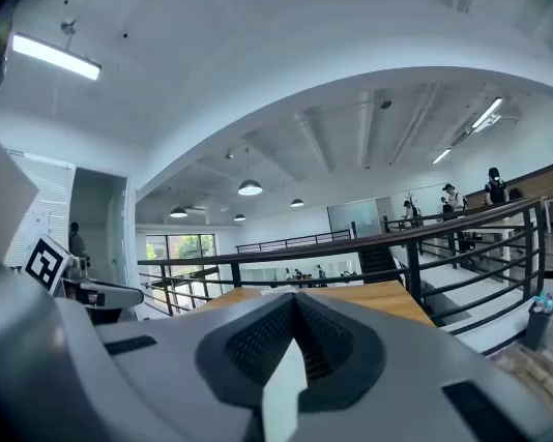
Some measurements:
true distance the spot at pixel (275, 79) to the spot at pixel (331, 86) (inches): 20
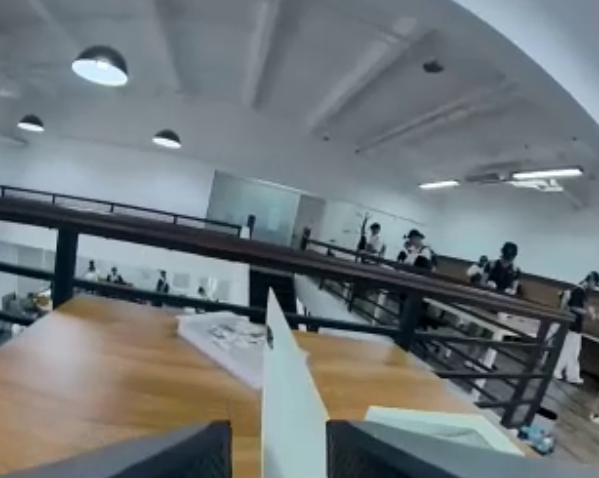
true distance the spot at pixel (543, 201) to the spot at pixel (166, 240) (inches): 246
